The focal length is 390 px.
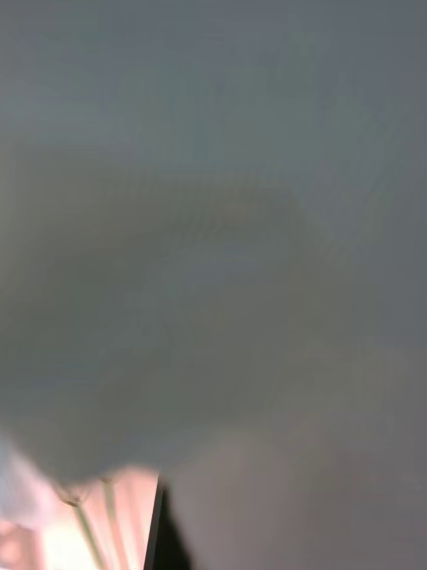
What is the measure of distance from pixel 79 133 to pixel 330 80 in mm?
290

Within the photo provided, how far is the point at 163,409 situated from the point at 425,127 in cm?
39.7

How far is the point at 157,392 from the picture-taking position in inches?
14.64

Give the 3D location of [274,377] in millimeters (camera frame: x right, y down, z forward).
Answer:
(58, 88, 370)

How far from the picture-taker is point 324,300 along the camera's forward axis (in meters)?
0.382

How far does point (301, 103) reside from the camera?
0.426 m

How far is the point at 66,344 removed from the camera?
1.266 feet

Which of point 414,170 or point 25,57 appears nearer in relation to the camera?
point 414,170

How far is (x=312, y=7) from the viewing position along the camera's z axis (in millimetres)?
453

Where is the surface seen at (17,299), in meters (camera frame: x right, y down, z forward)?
(-0.207, 0.015, 0.403)

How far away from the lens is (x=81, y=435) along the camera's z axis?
1.207 feet

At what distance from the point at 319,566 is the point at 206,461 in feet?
0.430

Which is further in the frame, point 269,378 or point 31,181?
point 31,181

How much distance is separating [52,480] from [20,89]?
1.453ft

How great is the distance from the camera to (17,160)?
44.0 cm

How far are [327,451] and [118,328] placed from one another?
229 millimetres

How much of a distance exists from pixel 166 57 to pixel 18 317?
342 millimetres

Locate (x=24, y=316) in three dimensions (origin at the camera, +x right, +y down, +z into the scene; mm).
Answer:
(-197, 32, 397)

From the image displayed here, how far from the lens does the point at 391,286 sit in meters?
0.380

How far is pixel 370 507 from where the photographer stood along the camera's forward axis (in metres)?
0.343
